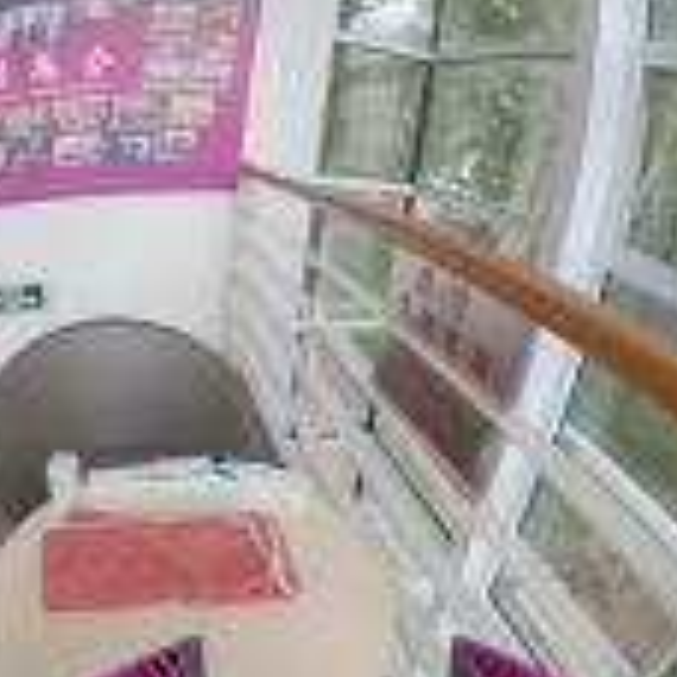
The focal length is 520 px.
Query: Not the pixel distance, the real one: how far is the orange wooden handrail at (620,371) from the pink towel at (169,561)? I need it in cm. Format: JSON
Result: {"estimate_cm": 61.1}
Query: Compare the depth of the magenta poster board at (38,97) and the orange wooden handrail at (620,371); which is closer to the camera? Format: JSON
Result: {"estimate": "orange wooden handrail"}
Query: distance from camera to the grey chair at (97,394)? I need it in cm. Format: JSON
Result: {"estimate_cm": 136.0}
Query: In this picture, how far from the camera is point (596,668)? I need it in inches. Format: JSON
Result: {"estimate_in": 18.0}
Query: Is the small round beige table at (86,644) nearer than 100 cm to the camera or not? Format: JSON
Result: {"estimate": true}
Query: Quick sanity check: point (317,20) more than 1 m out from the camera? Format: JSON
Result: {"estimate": true}
